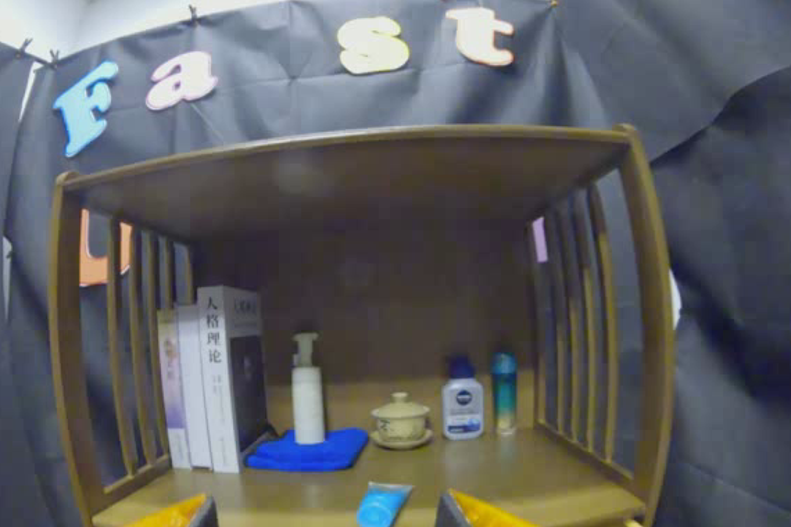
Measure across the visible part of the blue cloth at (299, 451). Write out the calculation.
Real size ≈ 15.5 cm
Opposite edges: (248, 455), (364, 447)
Apparent size = √((364 - 248)² + (455 - 447)²) = 116 px
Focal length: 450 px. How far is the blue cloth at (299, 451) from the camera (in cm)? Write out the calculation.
Distance from the camera = focal length · real size / apparent size = 450 · 15.5 / 116 = 60.1 cm
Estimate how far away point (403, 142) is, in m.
0.34
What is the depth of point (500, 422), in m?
0.63
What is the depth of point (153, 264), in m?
0.56
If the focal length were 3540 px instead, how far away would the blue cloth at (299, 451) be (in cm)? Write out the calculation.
Distance from the camera = focal length · real size / apparent size = 3540 · 15.5 / 116 = 473.0 cm
